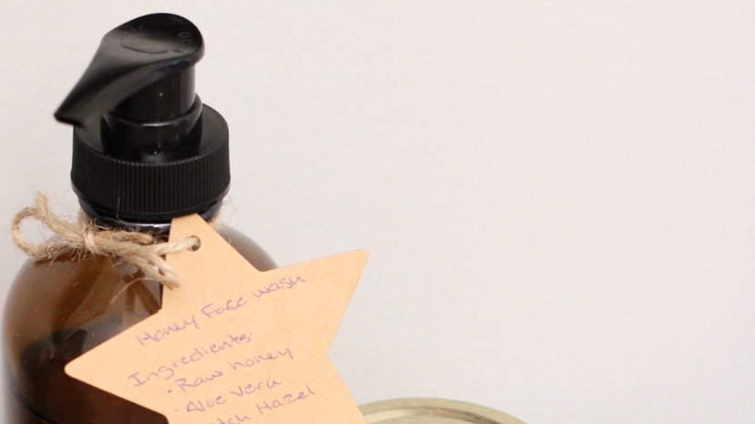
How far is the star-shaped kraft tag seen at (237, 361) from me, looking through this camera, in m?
around 0.421 m
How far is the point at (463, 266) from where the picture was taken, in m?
around 0.569 m
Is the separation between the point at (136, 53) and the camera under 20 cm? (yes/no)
no
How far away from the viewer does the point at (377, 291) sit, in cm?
around 56.2 cm
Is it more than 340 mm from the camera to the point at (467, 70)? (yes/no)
yes
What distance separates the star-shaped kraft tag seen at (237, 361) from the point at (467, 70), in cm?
around 16.0 cm
